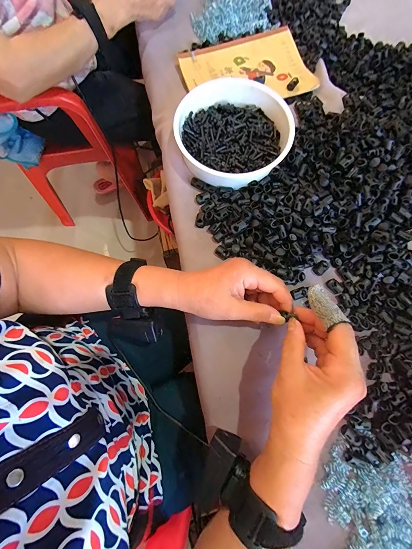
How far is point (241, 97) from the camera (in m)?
0.345
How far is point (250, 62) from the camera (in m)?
0.428
